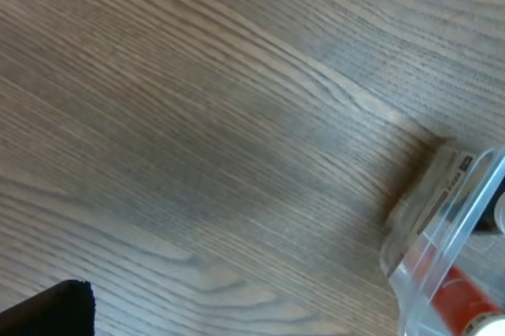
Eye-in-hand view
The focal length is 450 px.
Should the TCP slide left or right to align with the container at (x=432, y=243)? Answer: right
